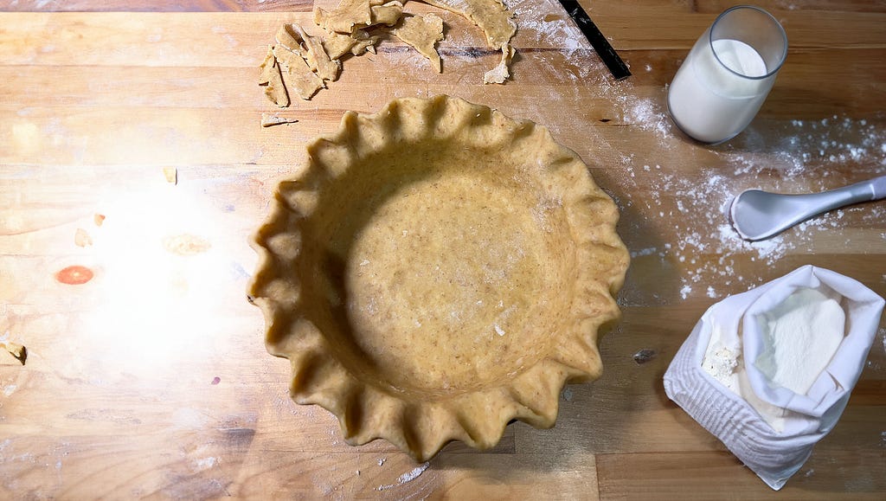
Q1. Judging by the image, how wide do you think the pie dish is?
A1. ~24.3 centimetres.

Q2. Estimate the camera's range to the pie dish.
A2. ~49.9 centimetres.

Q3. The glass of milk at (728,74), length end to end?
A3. ~10.2 centimetres.

